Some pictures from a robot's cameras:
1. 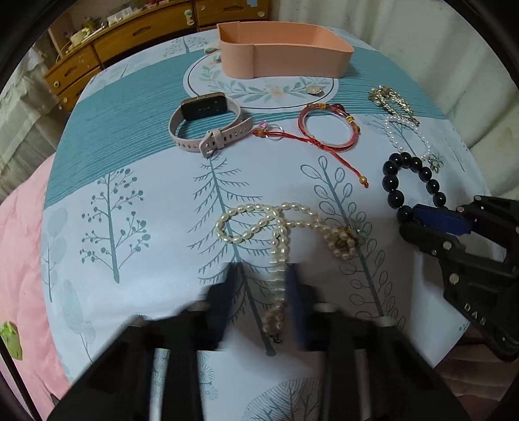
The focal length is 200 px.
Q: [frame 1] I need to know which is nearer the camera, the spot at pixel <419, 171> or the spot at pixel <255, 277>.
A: The spot at pixel <255, 277>
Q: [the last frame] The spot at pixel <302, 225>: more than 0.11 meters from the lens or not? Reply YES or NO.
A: YES
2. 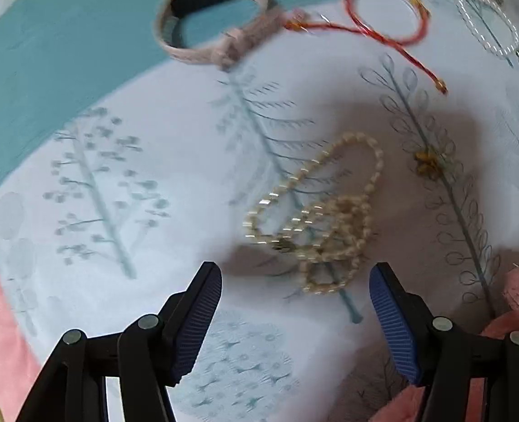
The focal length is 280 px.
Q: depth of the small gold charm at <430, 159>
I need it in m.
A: 0.137 meters
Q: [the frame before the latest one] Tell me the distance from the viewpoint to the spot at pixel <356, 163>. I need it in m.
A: 0.157 meters
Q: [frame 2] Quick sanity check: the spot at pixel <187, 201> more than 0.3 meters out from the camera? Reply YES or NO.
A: NO
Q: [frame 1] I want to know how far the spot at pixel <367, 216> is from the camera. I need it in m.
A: 0.141 meters
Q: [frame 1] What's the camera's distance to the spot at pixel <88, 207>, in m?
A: 0.142 meters
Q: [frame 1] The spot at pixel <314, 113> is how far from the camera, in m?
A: 0.176 meters
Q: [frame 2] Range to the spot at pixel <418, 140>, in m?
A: 0.137 meters
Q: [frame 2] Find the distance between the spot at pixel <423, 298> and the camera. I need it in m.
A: 0.137 meters
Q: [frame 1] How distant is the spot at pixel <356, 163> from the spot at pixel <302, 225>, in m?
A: 0.081 meters
